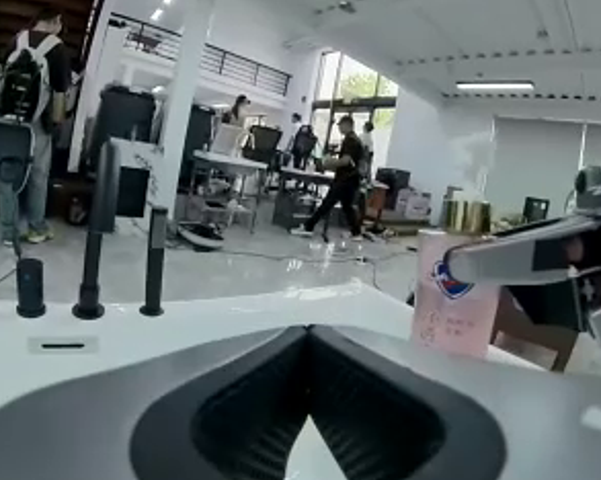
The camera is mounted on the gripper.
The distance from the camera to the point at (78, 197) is 2.5 metres.
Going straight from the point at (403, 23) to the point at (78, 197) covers 4.2 metres.
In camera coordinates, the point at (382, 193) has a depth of 4.9 metres.
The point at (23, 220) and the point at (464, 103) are 6.3 metres apart.
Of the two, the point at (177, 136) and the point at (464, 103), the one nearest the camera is the point at (177, 136).
